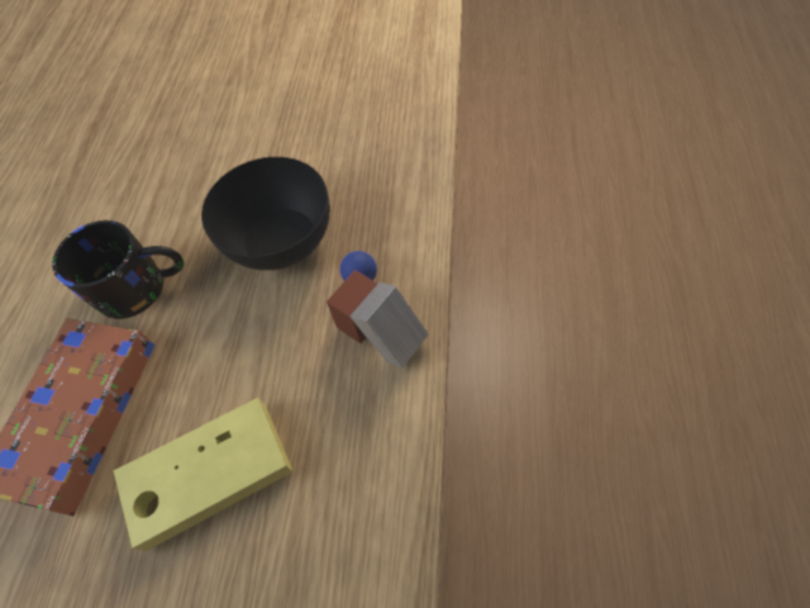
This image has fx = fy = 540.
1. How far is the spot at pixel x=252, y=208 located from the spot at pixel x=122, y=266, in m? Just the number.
0.16
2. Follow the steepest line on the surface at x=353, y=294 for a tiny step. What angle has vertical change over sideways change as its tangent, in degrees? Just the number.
0
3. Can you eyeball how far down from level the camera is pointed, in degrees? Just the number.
60
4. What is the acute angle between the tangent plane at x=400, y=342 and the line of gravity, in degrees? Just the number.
31
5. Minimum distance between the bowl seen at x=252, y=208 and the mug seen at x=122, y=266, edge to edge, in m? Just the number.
0.04
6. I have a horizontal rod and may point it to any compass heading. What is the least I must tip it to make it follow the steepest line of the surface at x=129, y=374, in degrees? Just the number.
90
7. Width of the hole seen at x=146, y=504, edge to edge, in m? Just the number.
0.02
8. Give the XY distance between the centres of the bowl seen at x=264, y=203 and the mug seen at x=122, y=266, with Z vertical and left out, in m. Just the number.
0.18
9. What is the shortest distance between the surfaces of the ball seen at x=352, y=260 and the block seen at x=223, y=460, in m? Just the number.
0.15
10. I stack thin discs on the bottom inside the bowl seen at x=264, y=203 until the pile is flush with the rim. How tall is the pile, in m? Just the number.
0.06
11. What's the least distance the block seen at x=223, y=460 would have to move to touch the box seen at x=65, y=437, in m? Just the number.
0.03
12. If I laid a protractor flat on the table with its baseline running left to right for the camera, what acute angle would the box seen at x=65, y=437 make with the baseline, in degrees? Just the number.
78
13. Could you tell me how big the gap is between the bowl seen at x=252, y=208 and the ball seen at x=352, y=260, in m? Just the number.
0.03
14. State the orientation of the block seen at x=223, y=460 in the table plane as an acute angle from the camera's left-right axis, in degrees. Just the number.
28
